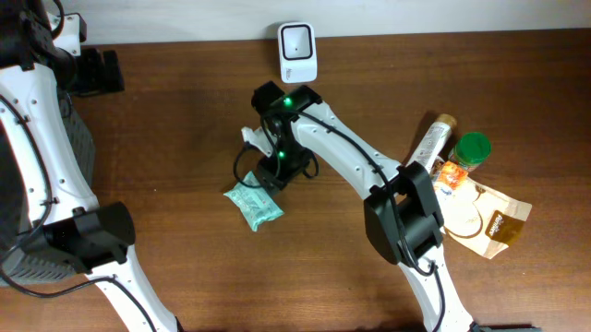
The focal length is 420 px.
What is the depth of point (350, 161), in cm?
56.5
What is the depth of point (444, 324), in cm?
64.2
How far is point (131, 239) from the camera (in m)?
0.569
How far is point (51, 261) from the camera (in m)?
0.520
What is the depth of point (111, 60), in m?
0.672
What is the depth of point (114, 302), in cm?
60.0
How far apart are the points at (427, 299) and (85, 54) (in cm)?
63.4
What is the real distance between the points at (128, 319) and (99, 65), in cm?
38.6
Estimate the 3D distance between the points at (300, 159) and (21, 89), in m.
0.441
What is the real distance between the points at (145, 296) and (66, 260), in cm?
13.0
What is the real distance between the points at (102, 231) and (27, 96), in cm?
17.3
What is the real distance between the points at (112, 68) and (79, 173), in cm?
22.3
